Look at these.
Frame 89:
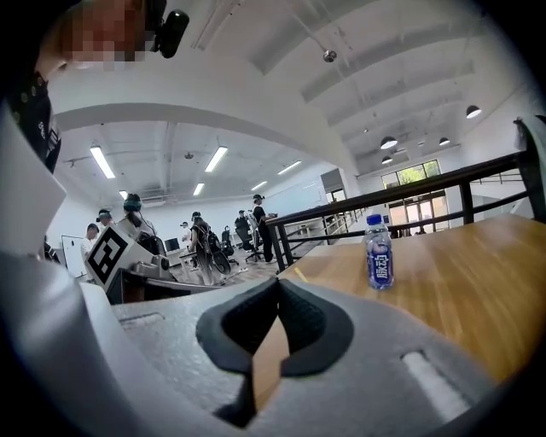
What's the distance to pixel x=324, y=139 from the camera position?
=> 10.1 feet
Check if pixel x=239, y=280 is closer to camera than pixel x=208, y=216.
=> Yes
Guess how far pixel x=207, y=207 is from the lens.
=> 19.2 feet
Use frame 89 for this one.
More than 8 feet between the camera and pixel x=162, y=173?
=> Yes
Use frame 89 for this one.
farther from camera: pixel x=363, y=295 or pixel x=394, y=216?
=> Pixel x=394, y=216
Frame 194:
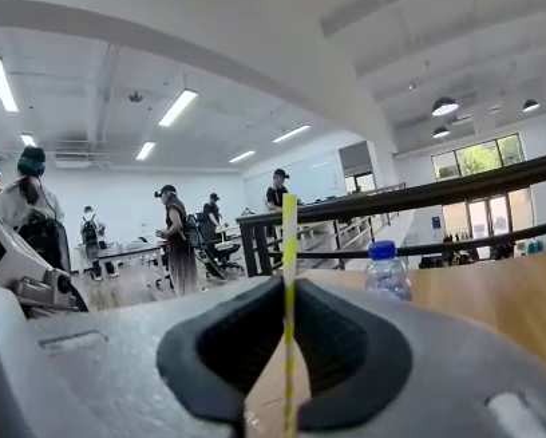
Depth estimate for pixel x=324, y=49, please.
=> 8.1 feet
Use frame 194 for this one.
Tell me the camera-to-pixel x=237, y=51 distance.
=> 4.2 feet
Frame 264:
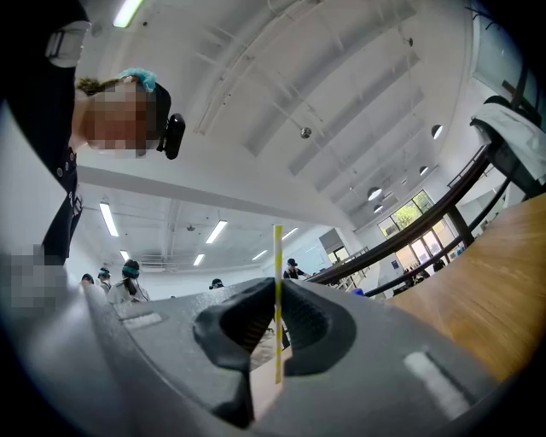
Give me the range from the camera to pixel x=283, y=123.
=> 7.7 feet
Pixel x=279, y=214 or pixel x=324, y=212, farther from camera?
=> Pixel x=324, y=212
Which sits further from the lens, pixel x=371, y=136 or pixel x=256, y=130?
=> Pixel x=371, y=136
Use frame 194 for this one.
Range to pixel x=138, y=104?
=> 11.6 feet
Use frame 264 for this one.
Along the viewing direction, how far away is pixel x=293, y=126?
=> 8.7 feet
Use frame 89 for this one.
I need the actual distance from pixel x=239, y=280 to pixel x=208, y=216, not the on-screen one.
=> 13.8 feet
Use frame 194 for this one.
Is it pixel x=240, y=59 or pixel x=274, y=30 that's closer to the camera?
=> Pixel x=240, y=59
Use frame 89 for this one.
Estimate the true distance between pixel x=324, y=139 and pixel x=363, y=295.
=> 12.4 feet
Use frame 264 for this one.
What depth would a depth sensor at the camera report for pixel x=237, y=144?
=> 8.4 feet
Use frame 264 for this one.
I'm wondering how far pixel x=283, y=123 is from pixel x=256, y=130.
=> 1.9 feet
